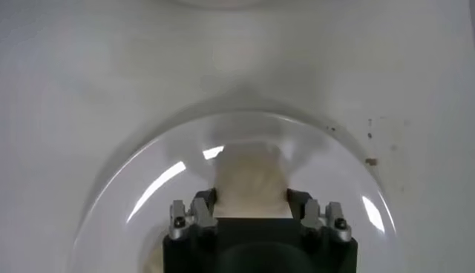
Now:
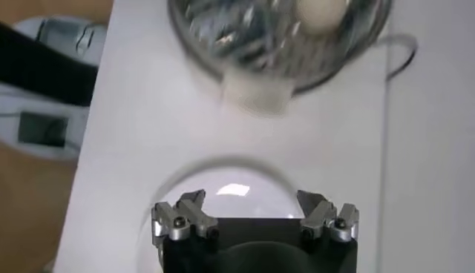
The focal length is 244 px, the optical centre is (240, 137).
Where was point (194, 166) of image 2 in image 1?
[151, 138]
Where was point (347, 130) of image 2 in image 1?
[407, 22]
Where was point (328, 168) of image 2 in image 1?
[387, 92]
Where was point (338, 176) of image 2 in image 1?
[406, 103]
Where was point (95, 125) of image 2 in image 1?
out of view
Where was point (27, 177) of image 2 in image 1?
out of view
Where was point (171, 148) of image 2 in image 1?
[100, 115]
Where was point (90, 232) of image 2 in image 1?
out of view
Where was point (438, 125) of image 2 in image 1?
out of view
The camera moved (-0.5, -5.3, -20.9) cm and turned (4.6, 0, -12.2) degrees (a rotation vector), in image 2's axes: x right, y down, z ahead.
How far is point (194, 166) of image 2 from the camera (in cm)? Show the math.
In image 1: (151, 138)
Lens distortion: small
Without the rotation = (151, 138) rotated by (-4.6, 0, 12.2) degrees = (151, 139)
Parallax in x = 151 - 194 = -43 px
Pixels from centre = 151 - 240 = -89 px
Depth = (focal length * move right - pixels from centre * move ahead) / parallax = (244 * (-0.5) - (-89) * (-20.9)) / (-43) = (-122 - 1860.1) / (-43) = -1982.1 / (-43) = 46.1 cm
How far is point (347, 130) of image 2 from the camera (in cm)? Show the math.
In image 1: (407, 22)
Lens distortion: small
Without the rotation = (407, 22) rotated by (-4.6, 0, 12.2) degrees = (420, 81)
Parallax in x = 420 - 347 = 73 px
Pixels from centre = 420 - 240 = 180 px
Depth = (focal length * move right - pixels from centre * move ahead) / parallax = (244 * (-0.5) - 180 * (-20.9)) / 73 = (-122 - (-3762)) / 73 = 3640 / 73 = 49.9 cm
